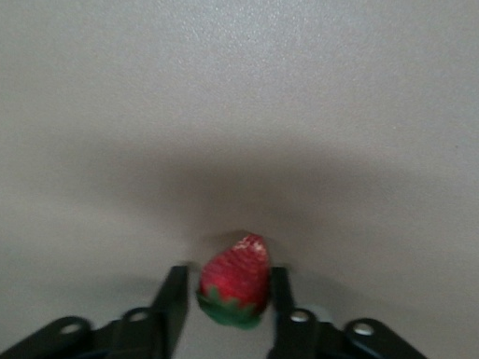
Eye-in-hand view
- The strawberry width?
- A grasp on the strawberry requires a jaw opening of about 1.1 inches.
